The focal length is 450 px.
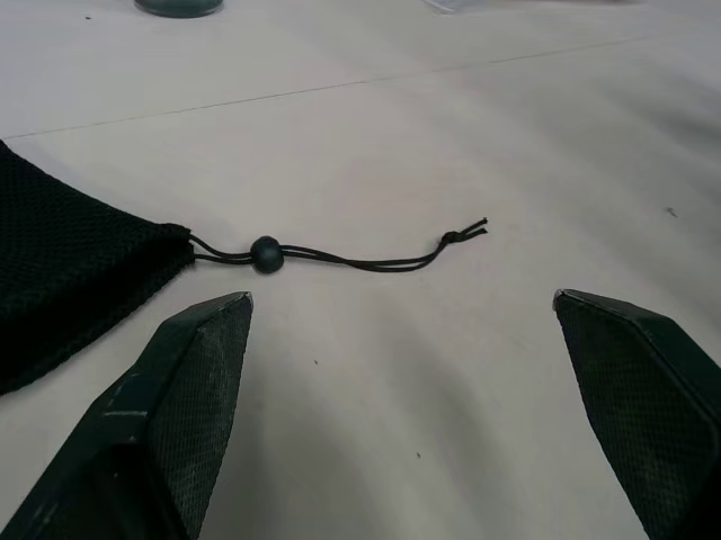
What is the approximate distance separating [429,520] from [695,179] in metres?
0.277

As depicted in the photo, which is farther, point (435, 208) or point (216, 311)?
point (435, 208)

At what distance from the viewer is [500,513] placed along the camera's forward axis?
133mm

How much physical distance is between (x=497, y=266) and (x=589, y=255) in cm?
5.1

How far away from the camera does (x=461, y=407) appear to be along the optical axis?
0.516 feet

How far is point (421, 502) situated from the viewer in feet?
0.445

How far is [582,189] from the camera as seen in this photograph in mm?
259

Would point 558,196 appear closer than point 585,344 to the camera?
No

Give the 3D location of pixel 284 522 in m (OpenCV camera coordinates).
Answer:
(-0.022, 0.072, 0.125)

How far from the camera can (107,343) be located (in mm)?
158

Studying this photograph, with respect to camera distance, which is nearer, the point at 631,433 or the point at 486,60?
the point at 631,433

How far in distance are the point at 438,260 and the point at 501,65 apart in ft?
0.847

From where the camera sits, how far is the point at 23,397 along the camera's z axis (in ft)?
0.466

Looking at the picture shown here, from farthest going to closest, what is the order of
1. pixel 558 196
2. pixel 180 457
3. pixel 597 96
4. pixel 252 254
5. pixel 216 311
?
pixel 597 96
pixel 558 196
pixel 252 254
pixel 216 311
pixel 180 457

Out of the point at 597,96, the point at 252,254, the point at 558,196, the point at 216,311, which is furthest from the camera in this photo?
the point at 597,96

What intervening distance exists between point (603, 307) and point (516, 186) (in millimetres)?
185

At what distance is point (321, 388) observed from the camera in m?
0.158

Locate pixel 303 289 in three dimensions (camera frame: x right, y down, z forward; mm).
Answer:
(-24, 7, 187)

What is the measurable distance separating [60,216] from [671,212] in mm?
308

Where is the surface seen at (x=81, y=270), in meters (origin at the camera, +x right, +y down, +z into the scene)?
(-0.099, 0.000, 0.155)

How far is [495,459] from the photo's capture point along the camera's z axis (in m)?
0.145

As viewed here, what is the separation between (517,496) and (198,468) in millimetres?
107

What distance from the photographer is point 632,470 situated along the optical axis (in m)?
0.073
